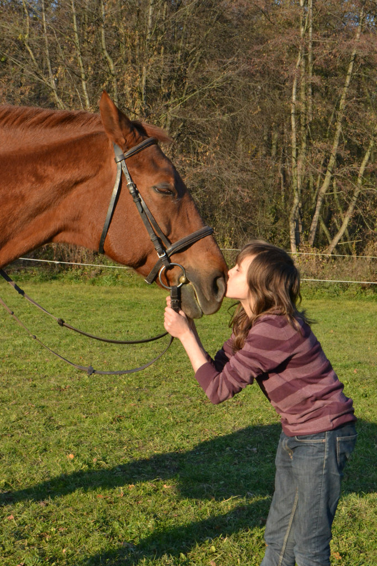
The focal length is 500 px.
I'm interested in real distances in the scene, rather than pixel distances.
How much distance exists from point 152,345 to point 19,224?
6462 millimetres

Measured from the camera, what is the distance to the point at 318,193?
17594 millimetres

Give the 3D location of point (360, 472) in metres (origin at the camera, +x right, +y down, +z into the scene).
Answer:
(1.47, 1.62, 4.25)

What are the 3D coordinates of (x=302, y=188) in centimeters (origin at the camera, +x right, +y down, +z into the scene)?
(406, -339, 1777)

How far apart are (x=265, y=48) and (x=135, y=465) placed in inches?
621

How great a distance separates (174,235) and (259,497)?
2.39 meters

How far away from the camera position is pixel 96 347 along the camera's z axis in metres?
8.34

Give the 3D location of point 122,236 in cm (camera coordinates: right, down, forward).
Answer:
(-33, -23, 250)

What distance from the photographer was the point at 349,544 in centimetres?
327

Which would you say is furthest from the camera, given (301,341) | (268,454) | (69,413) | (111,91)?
(111,91)

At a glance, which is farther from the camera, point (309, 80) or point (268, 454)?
point (309, 80)

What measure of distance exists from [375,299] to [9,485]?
1251cm

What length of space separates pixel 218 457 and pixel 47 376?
10.4 ft

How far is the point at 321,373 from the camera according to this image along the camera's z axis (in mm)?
2314

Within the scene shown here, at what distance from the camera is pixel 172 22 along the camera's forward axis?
15.0m

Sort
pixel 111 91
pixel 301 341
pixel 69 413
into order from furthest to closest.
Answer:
pixel 111 91 > pixel 69 413 > pixel 301 341

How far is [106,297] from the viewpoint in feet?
42.2

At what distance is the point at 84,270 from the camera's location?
49.7ft

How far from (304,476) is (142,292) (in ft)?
39.6

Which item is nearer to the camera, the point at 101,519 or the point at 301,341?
the point at 301,341

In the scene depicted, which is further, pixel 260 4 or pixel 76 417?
pixel 260 4

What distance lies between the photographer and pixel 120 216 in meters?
2.48

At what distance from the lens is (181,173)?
15.5 meters
